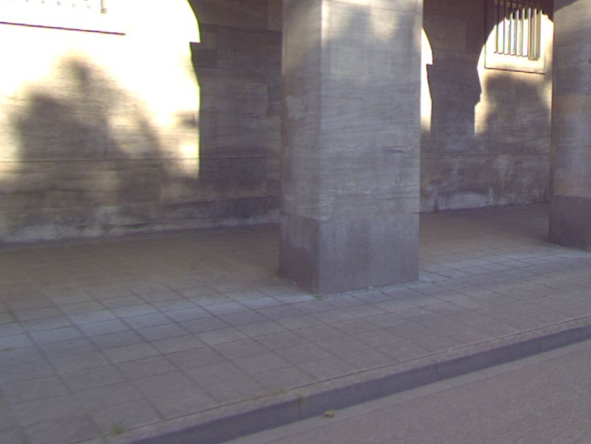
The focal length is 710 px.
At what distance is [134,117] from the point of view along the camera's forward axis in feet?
28.7

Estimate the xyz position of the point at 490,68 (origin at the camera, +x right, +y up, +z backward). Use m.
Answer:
(3.27, 2.46, -11.46)

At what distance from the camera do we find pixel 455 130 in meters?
11.2

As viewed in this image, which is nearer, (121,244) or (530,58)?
(121,244)

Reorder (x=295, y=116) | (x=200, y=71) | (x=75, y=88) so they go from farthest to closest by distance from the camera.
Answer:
(x=200, y=71), (x=75, y=88), (x=295, y=116)

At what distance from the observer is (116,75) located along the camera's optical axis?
859 cm

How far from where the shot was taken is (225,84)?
30.3 feet

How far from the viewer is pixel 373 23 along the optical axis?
6131mm

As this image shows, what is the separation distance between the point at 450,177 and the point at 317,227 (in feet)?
18.5

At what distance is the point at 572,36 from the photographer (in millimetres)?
8057

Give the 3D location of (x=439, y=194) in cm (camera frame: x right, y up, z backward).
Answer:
(229, 40, -1118)

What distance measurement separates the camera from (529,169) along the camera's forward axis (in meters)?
12.1

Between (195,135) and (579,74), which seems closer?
(579,74)

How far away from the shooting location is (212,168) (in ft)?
30.4

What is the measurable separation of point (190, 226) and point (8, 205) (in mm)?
1979

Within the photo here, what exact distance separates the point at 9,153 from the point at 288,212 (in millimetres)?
3383

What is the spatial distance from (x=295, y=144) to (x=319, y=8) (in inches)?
46.6

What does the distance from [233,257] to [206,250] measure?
1.24ft

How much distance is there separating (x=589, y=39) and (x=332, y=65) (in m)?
3.74

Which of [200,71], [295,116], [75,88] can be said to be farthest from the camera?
[200,71]

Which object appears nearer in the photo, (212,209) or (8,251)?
(8,251)

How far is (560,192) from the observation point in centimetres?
841

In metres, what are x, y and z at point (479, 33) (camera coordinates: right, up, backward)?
(3.02, 2.98, -11.24)
